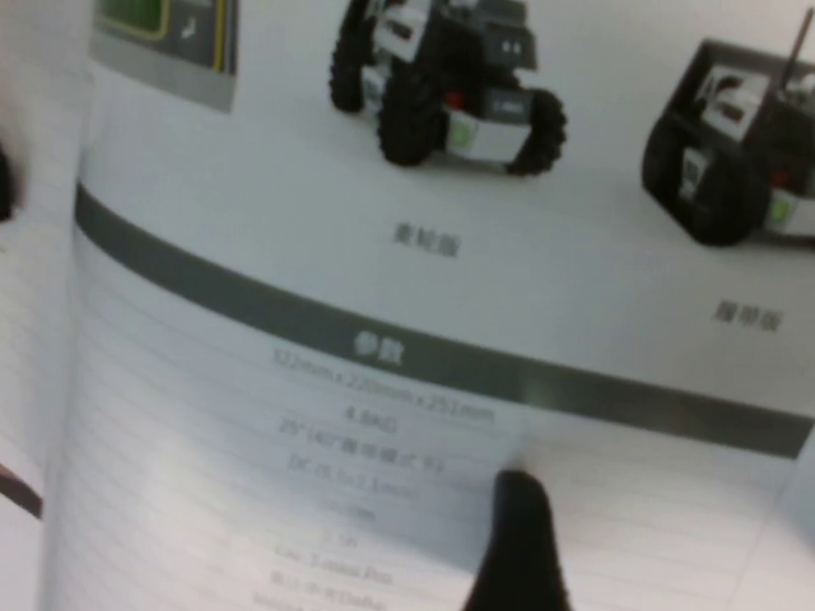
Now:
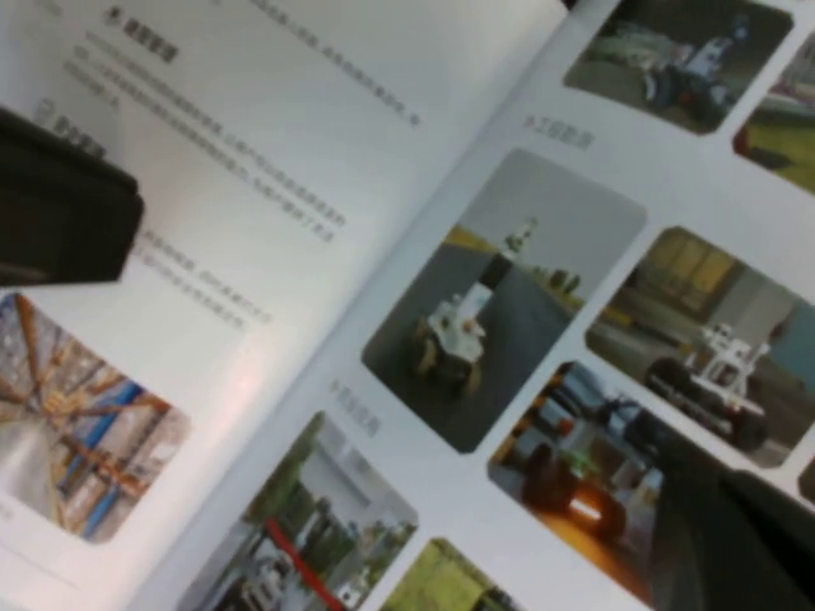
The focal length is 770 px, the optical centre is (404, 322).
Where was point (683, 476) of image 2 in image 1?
on the gripper
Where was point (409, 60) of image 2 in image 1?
out of view
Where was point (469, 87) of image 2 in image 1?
out of view
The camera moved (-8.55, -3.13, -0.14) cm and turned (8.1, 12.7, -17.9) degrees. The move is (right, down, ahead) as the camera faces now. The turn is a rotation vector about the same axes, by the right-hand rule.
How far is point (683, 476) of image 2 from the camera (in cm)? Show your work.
Same point in image 1: it moves with the camera, so can't triangulate
Depth by eye ≈ 11.2 cm
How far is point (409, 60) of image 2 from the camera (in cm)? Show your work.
Same point in image 1: out of view, so can't triangulate
Depth by eye ≈ 18.8 cm
